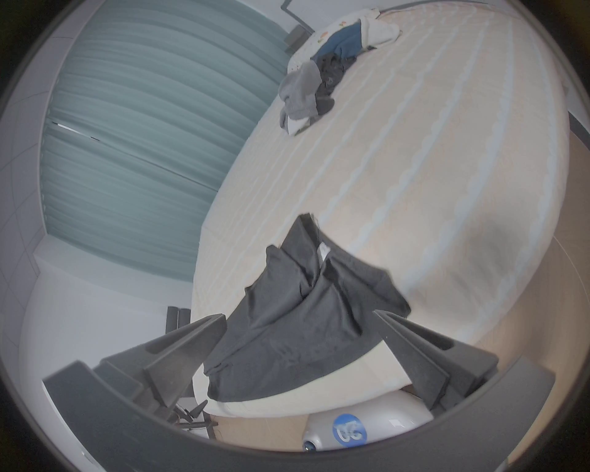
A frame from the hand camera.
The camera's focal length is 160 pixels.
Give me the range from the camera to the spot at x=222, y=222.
0.769 m.
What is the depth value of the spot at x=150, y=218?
1.433 m.
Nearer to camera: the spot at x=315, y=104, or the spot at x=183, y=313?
The spot at x=315, y=104.
